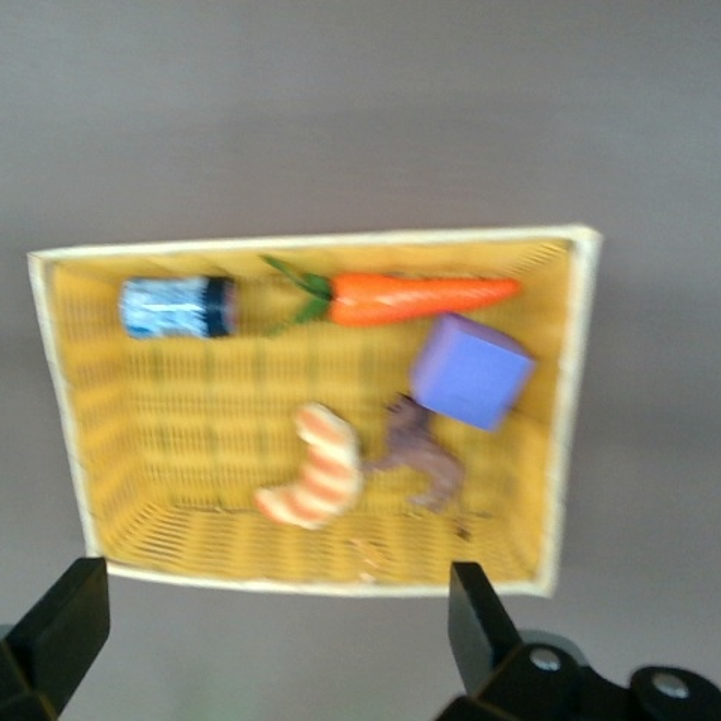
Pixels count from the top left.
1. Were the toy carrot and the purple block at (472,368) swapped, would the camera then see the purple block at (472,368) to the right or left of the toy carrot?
Left
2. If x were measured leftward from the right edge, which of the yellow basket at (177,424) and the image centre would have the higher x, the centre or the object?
The object
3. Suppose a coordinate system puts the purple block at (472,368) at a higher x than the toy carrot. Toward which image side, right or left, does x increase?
Right
